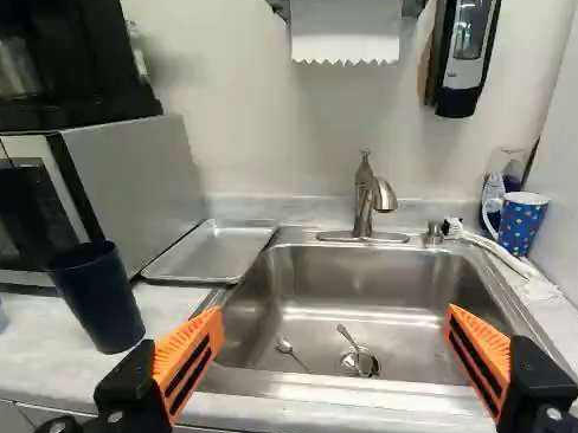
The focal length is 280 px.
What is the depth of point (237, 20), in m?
0.668
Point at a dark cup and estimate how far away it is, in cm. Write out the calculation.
Position in the image: (98, 297)
Edges: (76, 245), (118, 353)
Apparent span = sqrt((118 - 76)^2 + (353 - 245)^2) = 116 px
Actual span: about 18.2 cm
Depth = focal length * actual span / apparent span = 280 * 18.2 / 116 = 43.9 cm
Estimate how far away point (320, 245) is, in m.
0.771
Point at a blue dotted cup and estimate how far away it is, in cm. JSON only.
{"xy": [520, 223], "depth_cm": 65.0}
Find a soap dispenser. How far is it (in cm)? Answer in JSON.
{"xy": [466, 31], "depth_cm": 56.2}
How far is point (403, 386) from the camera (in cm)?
39.5
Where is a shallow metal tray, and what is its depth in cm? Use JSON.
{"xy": [211, 250], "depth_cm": 73.5}
